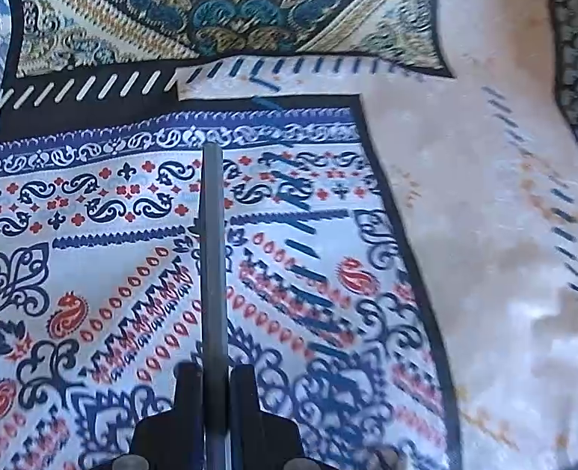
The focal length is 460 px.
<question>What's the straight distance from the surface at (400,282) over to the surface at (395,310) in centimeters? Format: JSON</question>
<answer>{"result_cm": 1.2}</answer>
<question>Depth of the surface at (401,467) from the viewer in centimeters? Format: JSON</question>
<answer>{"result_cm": 14.6}</answer>
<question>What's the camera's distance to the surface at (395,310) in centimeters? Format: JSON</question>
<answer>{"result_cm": 17.2}</answer>
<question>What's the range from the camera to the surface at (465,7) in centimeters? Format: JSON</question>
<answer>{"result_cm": 24.9}</answer>
